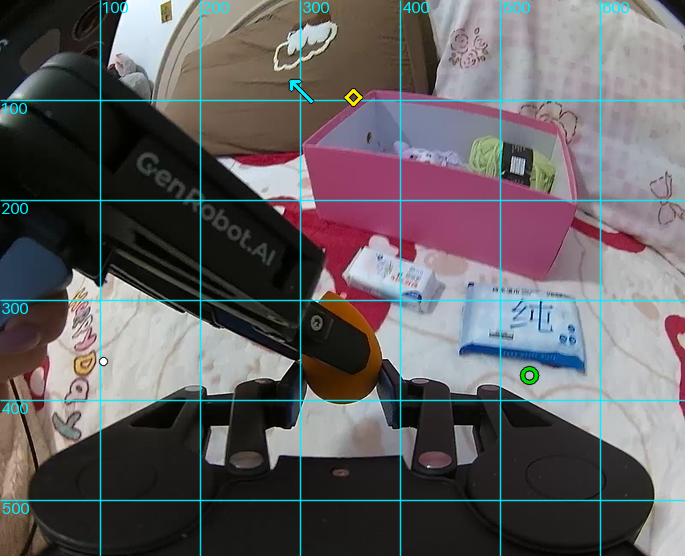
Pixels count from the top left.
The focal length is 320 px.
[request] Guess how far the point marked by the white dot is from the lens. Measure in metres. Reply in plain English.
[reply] The point marked by the white dot sits about 0.275 m away.
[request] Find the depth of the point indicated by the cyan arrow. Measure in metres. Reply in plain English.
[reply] Somewhere near 0.465 m.
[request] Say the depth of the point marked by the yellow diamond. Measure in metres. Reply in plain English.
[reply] The depth is 0.446 m.
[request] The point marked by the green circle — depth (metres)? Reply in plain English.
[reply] Maybe 0.232 m.
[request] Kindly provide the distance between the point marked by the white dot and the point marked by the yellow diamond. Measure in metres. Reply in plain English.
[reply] 0.515 m
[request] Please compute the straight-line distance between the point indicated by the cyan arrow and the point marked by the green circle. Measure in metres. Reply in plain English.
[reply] 0.559 m or so.
